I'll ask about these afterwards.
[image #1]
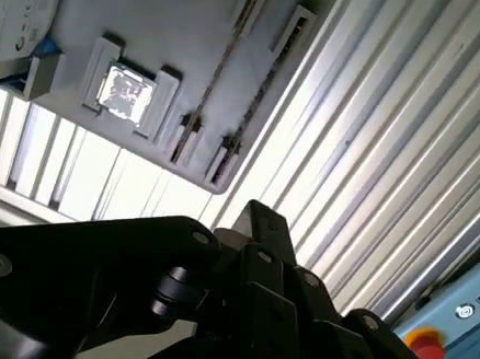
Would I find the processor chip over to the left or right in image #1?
Left.
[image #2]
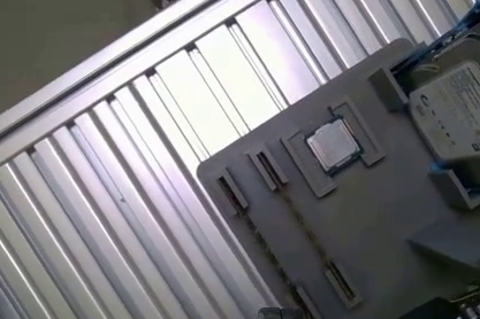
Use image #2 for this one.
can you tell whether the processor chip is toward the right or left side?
Right.
